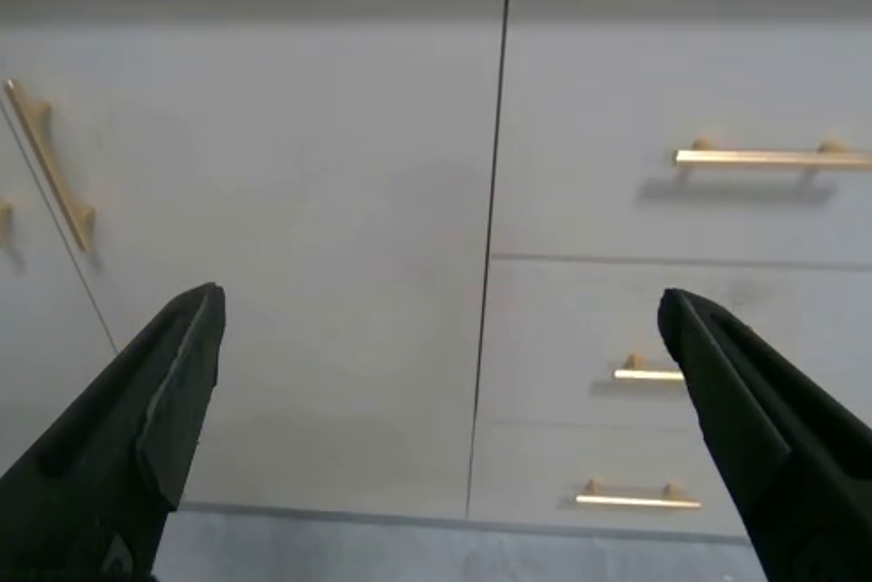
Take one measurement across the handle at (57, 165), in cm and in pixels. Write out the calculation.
Real size ~ 13.7 cm
Endpoints: (27, 97), (93, 244)
Size in the image = sqrt((93 - 27)**2 + (244 - 97)**2) = 161 px
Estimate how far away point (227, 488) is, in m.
0.832
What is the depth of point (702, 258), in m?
0.495
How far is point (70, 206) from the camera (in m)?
0.505
